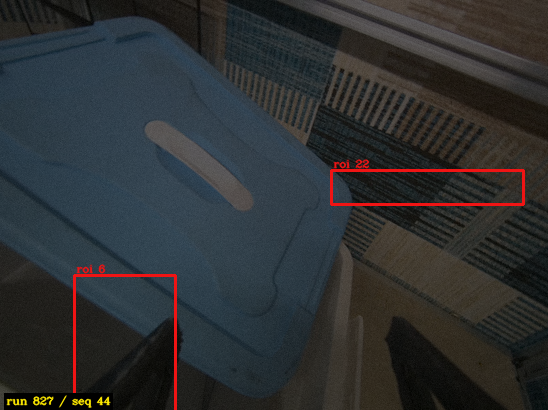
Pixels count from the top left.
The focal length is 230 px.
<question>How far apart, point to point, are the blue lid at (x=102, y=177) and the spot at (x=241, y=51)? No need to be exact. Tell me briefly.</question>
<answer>Roughly 0.37 metres in a straight line.</answer>
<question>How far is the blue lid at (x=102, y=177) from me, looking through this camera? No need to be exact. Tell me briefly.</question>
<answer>It's about 0.18 metres away.</answer>
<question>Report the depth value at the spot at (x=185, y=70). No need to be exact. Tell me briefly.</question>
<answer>Somewhere near 0.27 metres.</answer>
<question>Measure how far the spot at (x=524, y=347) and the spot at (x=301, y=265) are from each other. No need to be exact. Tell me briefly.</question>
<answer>Just about 0.55 metres.</answer>
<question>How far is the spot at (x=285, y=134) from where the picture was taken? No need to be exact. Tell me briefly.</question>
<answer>Its depth is about 0.29 metres.</answer>
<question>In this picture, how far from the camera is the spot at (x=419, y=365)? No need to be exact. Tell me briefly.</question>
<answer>Its depth is about 0.07 metres.</answer>
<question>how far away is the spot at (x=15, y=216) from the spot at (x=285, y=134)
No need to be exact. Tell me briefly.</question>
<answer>0.24 metres</answer>
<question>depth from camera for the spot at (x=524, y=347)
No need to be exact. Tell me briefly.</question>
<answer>Its depth is about 0.43 metres.</answer>
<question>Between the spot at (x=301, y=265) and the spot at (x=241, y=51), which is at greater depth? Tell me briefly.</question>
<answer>the spot at (x=241, y=51)</answer>
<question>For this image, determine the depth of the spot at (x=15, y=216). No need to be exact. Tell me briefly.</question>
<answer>It's roughly 0.15 metres from the lens.</answer>
